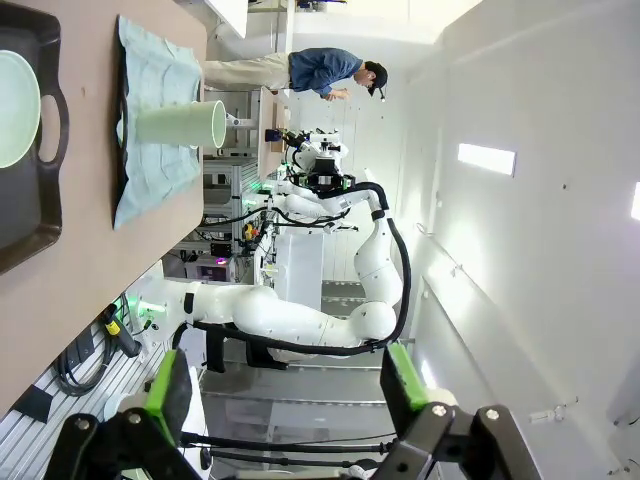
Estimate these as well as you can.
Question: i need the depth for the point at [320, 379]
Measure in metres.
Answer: Approx. 4.165 m

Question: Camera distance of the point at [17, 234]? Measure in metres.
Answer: Approx. 0.328 m

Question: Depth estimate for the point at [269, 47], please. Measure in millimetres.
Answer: Approx. 3408 mm

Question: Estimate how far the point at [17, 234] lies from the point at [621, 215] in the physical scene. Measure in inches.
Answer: Approx. 89.5 in

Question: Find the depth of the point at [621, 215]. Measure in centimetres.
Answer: Approx. 142.0 cm

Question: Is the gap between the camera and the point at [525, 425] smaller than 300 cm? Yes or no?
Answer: Yes

